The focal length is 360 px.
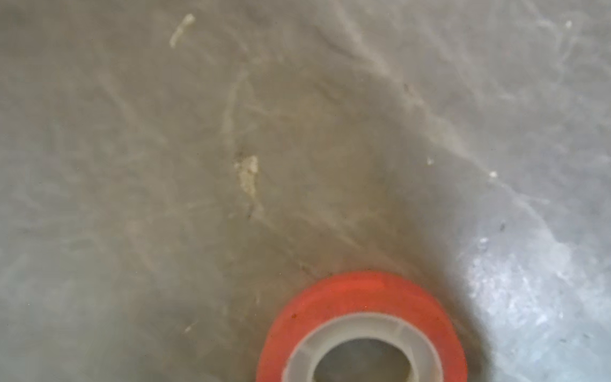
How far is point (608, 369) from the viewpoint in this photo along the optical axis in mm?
88

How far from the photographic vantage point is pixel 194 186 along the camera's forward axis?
8.6 cm

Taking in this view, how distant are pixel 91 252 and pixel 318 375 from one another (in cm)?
6.2

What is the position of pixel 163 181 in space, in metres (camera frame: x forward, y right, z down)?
(0.087, -0.030, -0.002)

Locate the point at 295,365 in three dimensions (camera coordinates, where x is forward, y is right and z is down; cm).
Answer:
(9.0, -0.2, 4.1)

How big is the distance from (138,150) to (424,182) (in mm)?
63

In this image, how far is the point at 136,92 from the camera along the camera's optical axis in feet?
0.27

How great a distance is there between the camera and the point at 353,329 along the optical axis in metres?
0.09

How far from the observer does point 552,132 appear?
0.07 metres

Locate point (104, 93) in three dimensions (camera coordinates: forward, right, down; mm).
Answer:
(83, -40, -18)

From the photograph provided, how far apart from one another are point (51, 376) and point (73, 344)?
0.01 metres

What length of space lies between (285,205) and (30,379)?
3.11 inches

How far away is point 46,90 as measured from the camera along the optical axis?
0.08m

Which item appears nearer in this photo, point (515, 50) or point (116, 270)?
point (515, 50)

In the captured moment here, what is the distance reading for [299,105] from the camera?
7.9 cm

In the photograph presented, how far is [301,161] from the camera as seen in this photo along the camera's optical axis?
3.24 inches

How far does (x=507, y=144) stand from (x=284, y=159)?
0.167 feet

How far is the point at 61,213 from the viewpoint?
0.298 ft

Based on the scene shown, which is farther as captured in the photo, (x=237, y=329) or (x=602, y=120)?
(x=237, y=329)

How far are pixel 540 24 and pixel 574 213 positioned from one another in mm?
43

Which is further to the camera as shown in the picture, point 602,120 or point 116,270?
point 116,270
